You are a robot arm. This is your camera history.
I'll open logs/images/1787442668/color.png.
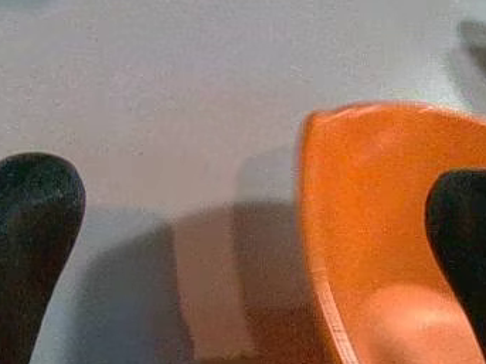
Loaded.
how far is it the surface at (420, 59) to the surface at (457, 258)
Roughly 31.6 cm
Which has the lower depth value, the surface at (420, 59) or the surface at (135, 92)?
The surface at (135, 92)
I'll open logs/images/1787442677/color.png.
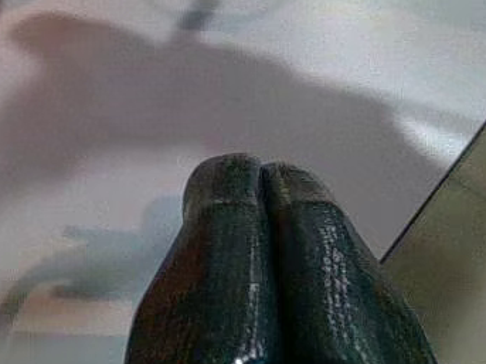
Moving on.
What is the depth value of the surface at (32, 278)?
Roughly 18.5 cm
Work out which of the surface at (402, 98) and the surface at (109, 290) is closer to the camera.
The surface at (109, 290)
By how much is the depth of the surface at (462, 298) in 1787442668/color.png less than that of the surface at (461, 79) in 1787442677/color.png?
17.5 cm
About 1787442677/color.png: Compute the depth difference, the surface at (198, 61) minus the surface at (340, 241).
Roughly 18.8 cm
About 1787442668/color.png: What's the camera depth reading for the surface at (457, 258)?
Roughly 9.8 cm
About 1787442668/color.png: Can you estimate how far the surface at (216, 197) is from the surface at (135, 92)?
Roughly 5.5 cm
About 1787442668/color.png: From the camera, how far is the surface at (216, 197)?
Roughly 20.7 cm
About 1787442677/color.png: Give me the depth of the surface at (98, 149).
Roughly 22.0 cm
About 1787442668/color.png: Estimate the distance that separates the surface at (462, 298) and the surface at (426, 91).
Roughly 28.5 cm
